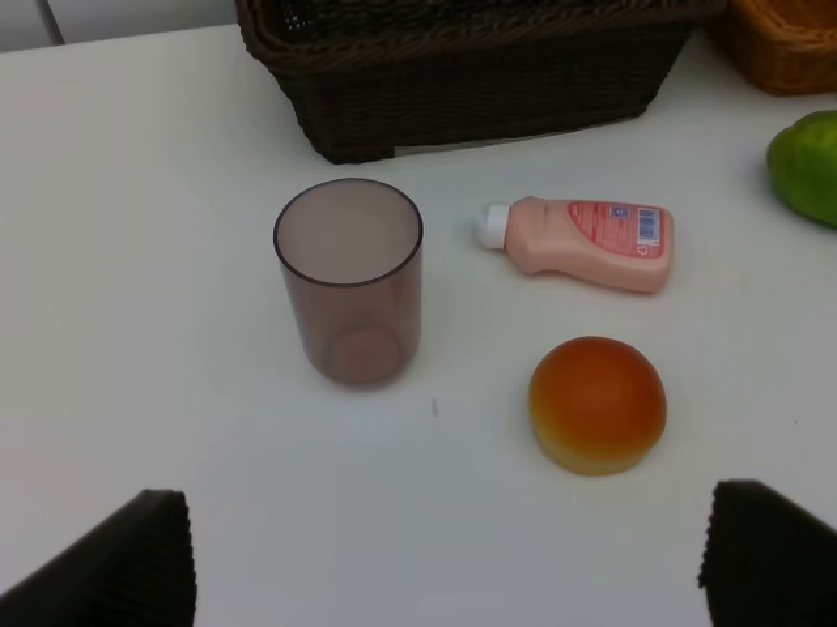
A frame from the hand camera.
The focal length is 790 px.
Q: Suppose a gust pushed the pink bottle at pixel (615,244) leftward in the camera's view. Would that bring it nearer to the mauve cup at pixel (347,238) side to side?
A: Yes.
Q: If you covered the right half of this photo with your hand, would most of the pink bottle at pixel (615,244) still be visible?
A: No.
